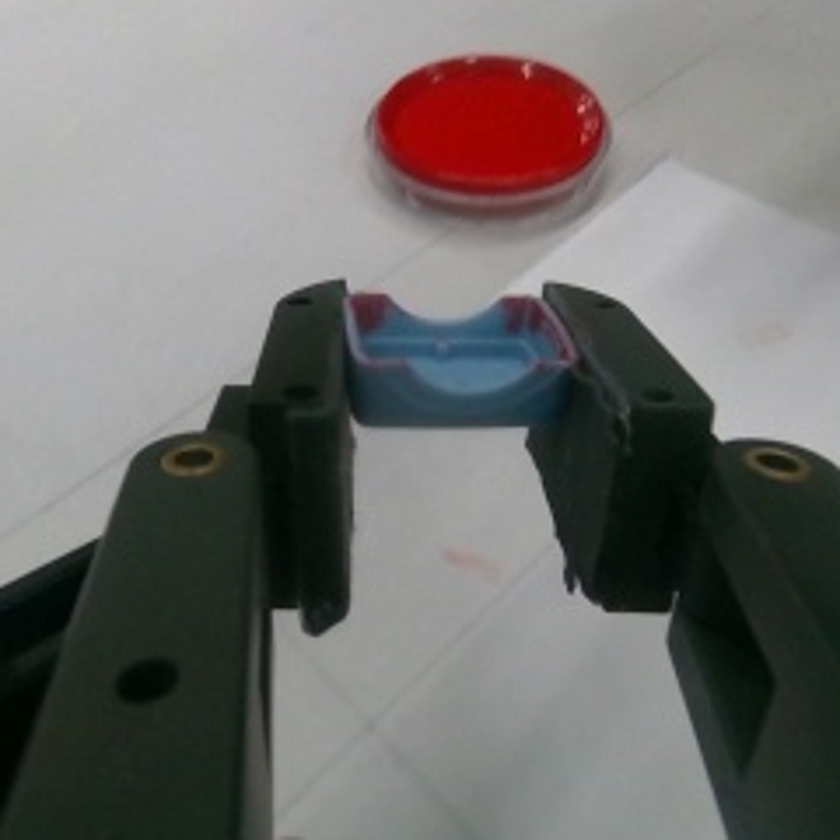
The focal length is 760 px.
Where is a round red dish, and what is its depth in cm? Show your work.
Pixel: (488, 124)
Opposite edges: (372, 129), (607, 129)
Apparent size = 607 − 372 = 235 px
True size ≈ 7.6 cm
Distance = focal length × true size / apparent size = 760 × 7.6 / 235 = 24.6 cm
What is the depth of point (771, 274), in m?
0.223
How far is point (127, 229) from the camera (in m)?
0.246
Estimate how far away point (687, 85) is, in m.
0.284
